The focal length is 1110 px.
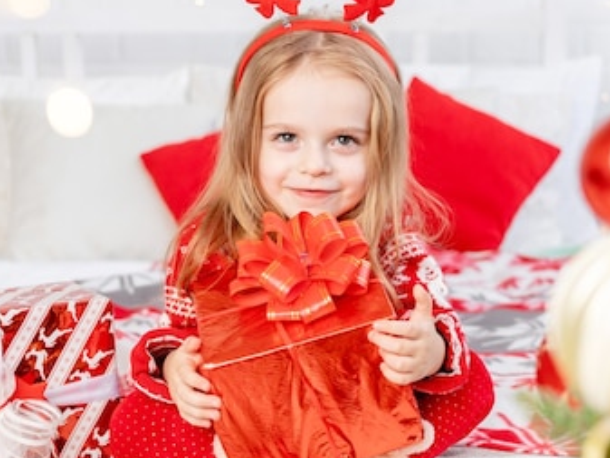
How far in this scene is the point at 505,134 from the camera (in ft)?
7.06

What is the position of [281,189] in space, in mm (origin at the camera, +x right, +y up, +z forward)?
(-27, 46, 1269)

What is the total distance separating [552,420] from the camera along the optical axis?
0.50m

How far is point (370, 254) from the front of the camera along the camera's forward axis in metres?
1.26

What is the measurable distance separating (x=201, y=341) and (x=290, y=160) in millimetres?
238

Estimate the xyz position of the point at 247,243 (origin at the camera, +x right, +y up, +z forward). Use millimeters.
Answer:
(-60, -15, 1162)

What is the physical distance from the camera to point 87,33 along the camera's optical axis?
2577 mm

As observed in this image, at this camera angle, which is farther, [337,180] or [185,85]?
[185,85]

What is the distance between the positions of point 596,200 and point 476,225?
1.68m

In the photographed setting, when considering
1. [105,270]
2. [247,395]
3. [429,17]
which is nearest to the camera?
[247,395]

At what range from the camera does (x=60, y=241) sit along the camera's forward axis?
7.08 feet

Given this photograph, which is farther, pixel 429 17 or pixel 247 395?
pixel 429 17

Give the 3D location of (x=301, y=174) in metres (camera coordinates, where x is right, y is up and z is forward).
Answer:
(0.00, 0.06, 1.24)

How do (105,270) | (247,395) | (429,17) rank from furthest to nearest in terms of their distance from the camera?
1. (429,17)
2. (105,270)
3. (247,395)

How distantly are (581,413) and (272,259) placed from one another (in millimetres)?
675

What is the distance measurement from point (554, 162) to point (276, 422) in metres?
1.27

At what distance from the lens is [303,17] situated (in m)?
1.34

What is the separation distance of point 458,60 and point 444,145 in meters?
0.64

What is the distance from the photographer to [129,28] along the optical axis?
2540 mm

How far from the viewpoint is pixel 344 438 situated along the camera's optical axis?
1.10 m

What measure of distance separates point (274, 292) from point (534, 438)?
0.40 metres

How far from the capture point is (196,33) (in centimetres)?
265
